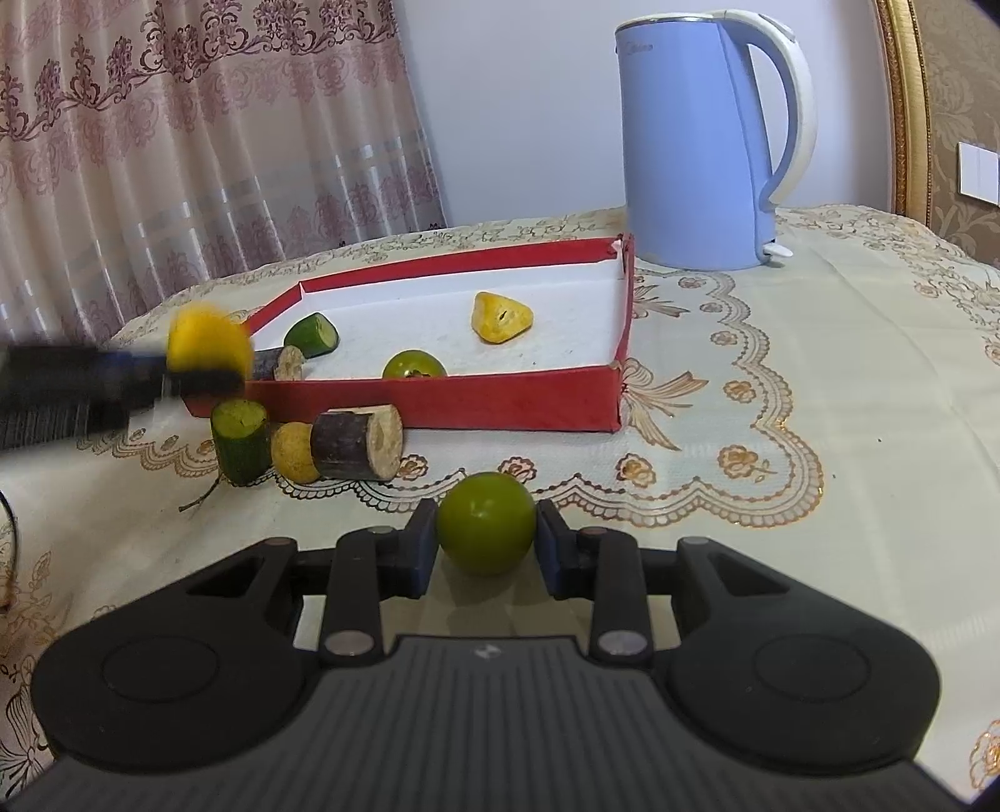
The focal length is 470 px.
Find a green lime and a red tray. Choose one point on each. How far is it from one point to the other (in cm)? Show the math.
Green lime: at (486, 522), depth ≈ 12.8 cm
Red tray: at (500, 400), depth ≈ 21.6 cm
Gap across the image ≈ 3.5 cm
Depth gap = 21.6 - 12.8 = 8.8 cm
Straight-line distance = √(gap across the image² + depth gap²) = √(3.5² + 8.8²) = 9.5 cm
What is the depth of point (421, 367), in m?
0.238
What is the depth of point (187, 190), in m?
0.852
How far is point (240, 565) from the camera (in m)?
0.076
